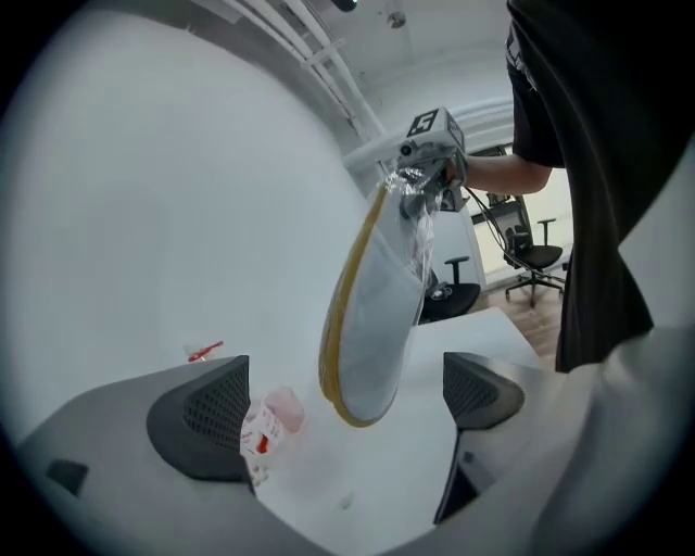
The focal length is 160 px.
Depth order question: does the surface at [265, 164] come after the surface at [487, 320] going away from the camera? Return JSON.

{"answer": true}

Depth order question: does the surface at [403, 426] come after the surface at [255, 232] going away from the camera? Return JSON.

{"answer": false}

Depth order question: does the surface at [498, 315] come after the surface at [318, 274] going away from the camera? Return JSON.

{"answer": false}

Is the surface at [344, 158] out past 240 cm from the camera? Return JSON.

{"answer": false}

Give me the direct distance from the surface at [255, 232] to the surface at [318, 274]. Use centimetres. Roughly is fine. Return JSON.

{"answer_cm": 29}

